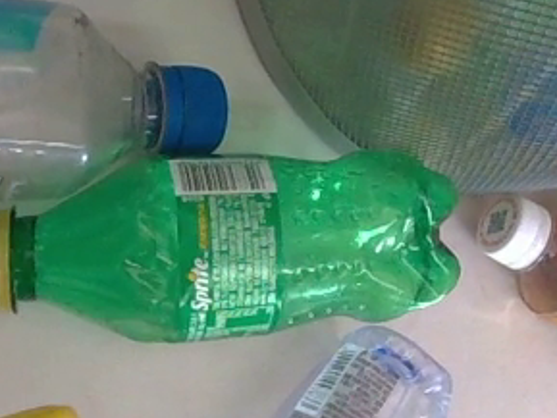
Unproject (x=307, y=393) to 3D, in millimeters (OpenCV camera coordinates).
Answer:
(11, 64, 267)

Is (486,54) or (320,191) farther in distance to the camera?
(320,191)

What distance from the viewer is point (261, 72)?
30.6 centimetres

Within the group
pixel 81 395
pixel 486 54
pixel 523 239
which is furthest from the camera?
pixel 523 239

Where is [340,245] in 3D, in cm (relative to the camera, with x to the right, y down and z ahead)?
(2.0, 1.2, 24.3)

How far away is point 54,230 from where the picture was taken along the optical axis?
233mm

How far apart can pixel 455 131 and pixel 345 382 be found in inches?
3.67

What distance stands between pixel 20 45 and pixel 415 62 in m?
0.12

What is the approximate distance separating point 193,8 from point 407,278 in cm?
13.3

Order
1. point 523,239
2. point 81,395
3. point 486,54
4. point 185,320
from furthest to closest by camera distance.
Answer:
1. point 523,239
2. point 81,395
3. point 185,320
4. point 486,54

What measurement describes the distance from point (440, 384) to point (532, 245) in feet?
0.24

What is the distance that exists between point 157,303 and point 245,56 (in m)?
0.12

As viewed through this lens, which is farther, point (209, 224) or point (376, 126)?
point (376, 126)

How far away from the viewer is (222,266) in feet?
0.75

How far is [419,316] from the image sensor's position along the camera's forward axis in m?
0.33

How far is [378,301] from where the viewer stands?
257 mm

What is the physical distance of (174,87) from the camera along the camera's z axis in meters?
0.25

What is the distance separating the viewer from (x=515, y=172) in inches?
10.68

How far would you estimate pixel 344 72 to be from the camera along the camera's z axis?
0.27 meters

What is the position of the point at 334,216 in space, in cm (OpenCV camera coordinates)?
(1.8, 0.2, 24.3)

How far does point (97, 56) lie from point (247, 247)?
0.234ft

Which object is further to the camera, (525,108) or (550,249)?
(550,249)

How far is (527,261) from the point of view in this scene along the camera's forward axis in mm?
310
